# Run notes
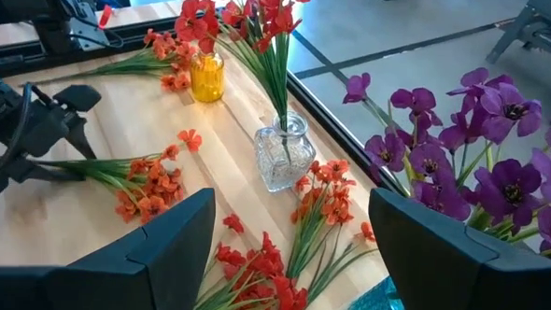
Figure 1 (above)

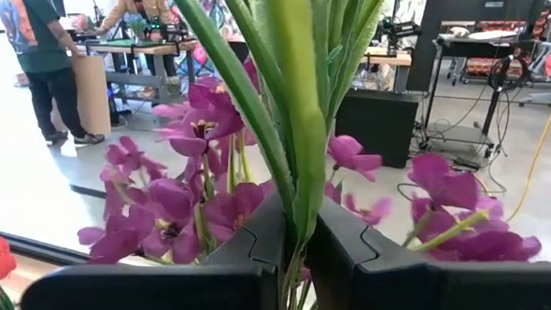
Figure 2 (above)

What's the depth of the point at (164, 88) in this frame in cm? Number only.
319.5
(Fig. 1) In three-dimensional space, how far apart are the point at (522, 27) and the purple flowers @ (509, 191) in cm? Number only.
302.1
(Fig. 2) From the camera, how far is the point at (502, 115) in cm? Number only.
315.0
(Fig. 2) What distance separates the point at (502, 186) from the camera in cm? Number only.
224.3
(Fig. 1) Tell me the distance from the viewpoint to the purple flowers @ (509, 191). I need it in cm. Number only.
15.4
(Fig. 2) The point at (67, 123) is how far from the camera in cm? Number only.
285.3
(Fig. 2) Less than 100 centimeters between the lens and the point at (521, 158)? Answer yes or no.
no
